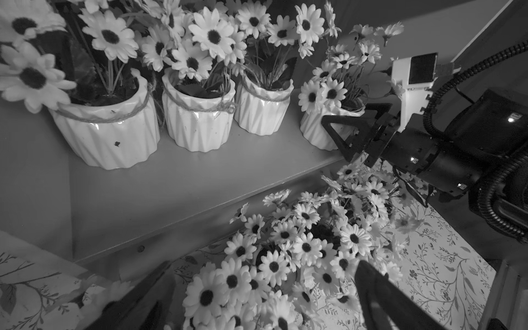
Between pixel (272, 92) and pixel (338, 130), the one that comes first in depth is pixel (272, 92).
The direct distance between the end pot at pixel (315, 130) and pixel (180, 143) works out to 219 mm.
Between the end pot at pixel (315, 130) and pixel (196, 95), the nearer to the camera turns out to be pixel (196, 95).
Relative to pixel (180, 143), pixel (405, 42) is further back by 60 mm.
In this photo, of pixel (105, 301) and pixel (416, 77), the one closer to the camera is pixel (105, 301).
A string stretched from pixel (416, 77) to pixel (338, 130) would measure 112 mm.
